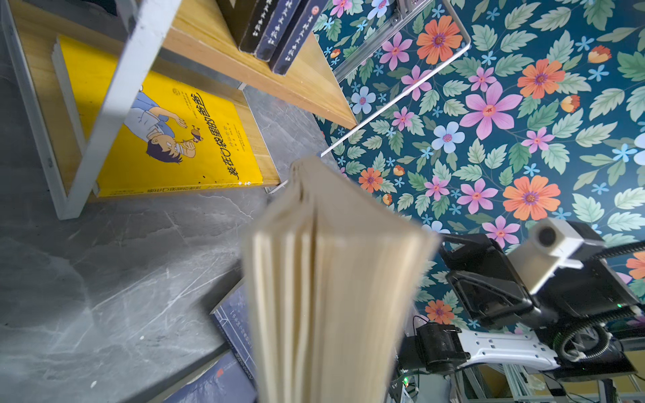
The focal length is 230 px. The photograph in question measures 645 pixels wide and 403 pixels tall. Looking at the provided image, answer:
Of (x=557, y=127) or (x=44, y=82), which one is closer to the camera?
(x=44, y=82)

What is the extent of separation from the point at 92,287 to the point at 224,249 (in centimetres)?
14.0

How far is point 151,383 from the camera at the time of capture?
0.201 meters

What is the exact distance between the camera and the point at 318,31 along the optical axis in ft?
2.040

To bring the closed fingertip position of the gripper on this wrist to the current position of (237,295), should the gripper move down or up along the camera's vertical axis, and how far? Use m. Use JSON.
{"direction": "down", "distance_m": 0.055}

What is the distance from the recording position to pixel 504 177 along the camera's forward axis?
67.9 centimetres

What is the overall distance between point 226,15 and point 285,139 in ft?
1.531

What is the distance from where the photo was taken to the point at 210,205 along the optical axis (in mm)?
332

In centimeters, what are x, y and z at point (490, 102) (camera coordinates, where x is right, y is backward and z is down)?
(52.9, -66.5, -27.8)

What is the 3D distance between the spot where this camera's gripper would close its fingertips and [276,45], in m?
0.167

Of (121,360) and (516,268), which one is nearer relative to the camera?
(121,360)

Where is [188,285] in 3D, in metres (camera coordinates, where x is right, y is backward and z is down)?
(-0.141, -0.260, 0.089)

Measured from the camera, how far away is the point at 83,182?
167 millimetres

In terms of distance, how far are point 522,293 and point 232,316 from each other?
0.334m

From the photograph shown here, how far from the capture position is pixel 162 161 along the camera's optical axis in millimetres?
247

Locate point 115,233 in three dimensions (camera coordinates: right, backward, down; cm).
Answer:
(-19.8, -22.7, 2.9)

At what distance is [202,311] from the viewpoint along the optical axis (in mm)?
259

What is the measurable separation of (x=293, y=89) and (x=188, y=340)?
0.257 metres

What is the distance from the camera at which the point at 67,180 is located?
18.7 cm

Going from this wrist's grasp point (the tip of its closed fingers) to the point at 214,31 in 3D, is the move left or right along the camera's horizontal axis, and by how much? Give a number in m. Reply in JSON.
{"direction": "left", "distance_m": 0.057}

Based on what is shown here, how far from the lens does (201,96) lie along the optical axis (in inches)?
13.16

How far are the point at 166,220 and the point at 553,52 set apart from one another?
0.952 m

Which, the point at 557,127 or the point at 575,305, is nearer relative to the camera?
the point at 575,305

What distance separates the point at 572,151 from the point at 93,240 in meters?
0.998

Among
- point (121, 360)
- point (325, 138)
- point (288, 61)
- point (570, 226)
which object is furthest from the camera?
point (325, 138)

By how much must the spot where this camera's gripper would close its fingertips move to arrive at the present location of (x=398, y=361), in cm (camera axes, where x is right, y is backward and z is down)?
(20.0, -42.4, 29.4)

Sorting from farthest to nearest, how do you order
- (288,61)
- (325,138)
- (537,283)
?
(325,138), (537,283), (288,61)
